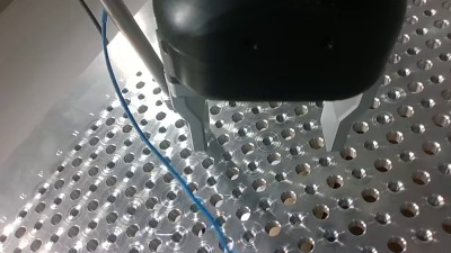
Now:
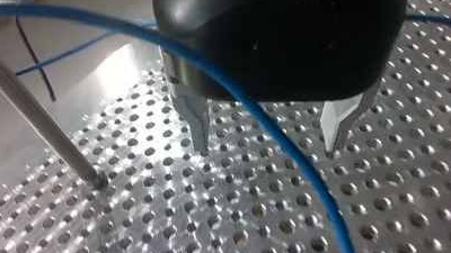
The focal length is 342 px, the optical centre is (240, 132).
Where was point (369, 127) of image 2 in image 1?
[433, 11]
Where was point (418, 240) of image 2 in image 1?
out of view
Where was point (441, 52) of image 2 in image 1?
out of view
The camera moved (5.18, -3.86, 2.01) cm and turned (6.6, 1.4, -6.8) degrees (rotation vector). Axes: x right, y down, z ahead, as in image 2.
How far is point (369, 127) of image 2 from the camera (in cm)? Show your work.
Same point in image 1: (433, 11)
Lens distortion: small
Corrected for the turn = (433, 11) rotated by (-6.6, -1.4, 6.8) degrees = (427, 77)
Disparity in x = 427 - 369 = 58 px
Pixels from centre = 427 - 240 = 187 px
Depth = (focal length * move right - pixels from centre * move ahead) / disparity = (342 * 5.18 - 187 * 2.01) / 58 = (1771.56 - 375.87) / 58 = 1395.69 / 58 = 24.1 cm
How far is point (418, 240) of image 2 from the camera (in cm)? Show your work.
Same point in image 1: out of view, so can't triangulate
Estimated depth ≈ 18.3 cm
